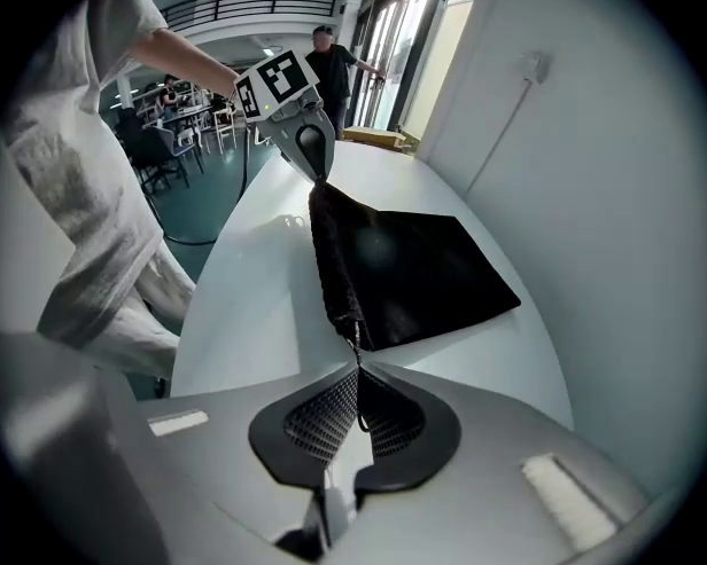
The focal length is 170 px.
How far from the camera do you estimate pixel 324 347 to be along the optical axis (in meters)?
0.176

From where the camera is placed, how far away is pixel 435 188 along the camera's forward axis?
47.4cm

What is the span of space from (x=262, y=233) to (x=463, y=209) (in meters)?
0.522

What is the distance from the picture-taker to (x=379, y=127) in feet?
5.414

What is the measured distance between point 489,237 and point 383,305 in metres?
0.392

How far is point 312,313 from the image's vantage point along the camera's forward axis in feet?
0.637

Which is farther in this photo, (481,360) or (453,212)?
(453,212)

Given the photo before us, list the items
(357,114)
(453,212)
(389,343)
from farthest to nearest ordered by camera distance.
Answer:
(357,114), (453,212), (389,343)

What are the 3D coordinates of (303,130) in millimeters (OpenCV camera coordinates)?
(-74, -221, 196)

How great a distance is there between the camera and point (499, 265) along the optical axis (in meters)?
0.320

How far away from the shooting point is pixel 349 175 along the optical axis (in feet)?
1.330

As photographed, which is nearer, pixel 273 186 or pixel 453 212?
pixel 273 186

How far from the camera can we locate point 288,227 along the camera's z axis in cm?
26.3

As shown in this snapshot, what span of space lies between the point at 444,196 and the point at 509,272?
0.940 ft

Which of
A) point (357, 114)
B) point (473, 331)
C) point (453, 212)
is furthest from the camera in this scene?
point (357, 114)

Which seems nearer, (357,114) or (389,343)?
(389,343)

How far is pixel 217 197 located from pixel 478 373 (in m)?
2.382

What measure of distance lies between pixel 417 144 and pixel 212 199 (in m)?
2.128

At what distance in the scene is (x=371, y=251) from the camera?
0.254 metres

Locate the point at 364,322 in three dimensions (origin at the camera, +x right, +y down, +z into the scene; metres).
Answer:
(0.012, 0.045, 0.192)

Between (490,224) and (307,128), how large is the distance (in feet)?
1.929

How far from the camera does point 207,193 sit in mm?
1529

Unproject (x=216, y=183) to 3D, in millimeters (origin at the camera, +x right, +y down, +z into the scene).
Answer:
(-1730, -1214, 1648)
